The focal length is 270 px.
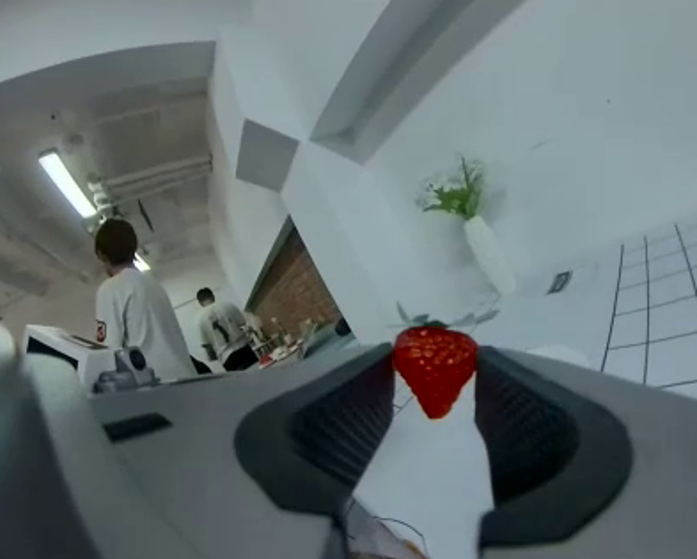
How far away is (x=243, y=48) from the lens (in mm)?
840

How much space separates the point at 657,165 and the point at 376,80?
77.6 centimetres

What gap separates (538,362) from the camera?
8.2 cm

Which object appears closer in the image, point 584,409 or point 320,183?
point 584,409

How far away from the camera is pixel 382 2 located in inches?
15.71

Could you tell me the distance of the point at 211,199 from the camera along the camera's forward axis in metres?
3.54

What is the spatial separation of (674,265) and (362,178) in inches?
35.66

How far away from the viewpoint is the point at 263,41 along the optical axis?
2.867 feet

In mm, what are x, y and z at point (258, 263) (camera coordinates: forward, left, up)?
(2502, 812, 124)

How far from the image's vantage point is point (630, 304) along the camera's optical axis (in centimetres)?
24.6

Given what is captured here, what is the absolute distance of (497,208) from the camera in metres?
0.58

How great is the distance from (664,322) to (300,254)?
1.89m

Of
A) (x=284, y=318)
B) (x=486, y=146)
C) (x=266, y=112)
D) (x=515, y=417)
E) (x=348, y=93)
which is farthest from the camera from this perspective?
(x=284, y=318)

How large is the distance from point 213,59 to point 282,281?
1856mm

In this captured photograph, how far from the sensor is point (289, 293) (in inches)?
100.72

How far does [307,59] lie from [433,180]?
601 mm

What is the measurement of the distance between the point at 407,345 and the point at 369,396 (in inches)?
0.99

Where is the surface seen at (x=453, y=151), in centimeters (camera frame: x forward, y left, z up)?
(60.8, -26.4, 33.3)

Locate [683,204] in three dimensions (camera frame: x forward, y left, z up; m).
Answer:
(0.230, -0.601, 0.095)

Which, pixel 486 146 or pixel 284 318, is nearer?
pixel 486 146

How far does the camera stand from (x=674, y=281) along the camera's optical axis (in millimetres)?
196

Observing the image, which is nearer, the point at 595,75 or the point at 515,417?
the point at 515,417

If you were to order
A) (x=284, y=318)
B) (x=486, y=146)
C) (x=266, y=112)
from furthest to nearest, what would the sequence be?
(x=284, y=318) > (x=266, y=112) > (x=486, y=146)
